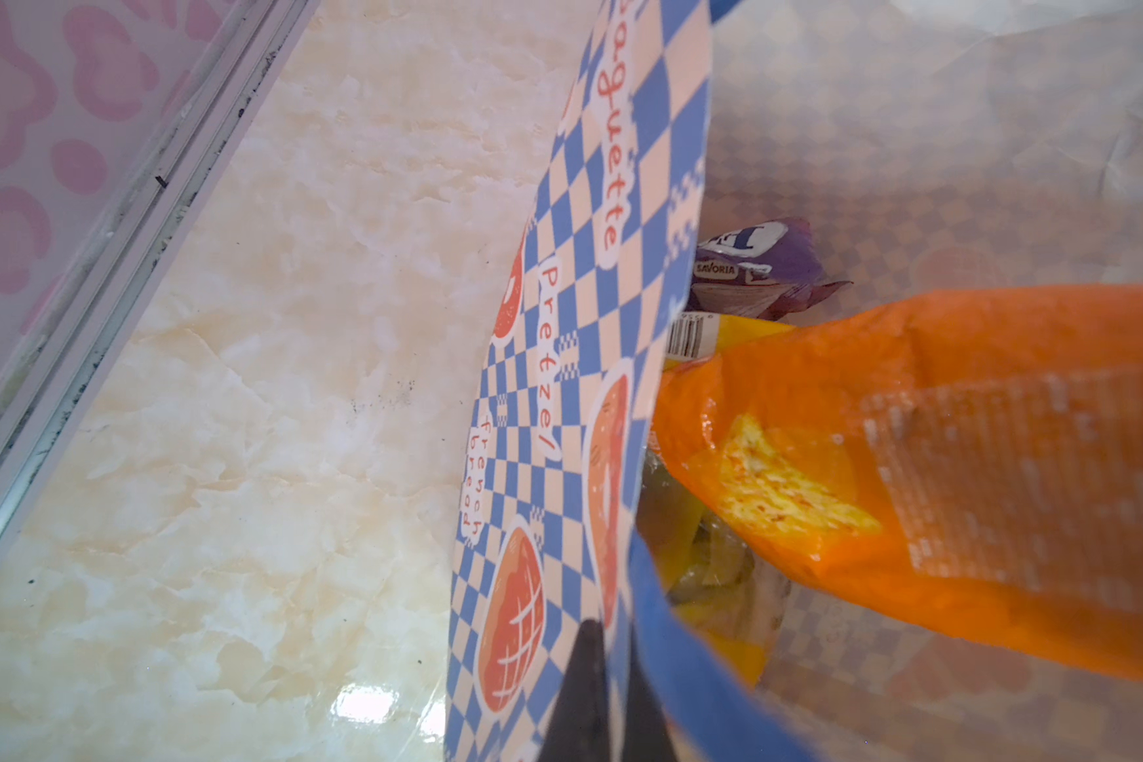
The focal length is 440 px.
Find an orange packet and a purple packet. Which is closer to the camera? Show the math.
Orange packet: at (979, 460), depth ≈ 8.5 cm
Purple packet: at (760, 276), depth ≈ 21.8 cm
Comparison: 8.5 < 21.8
Closer to the camera: orange packet
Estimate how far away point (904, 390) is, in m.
0.089
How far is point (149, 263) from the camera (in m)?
0.311
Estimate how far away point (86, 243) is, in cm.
32.1
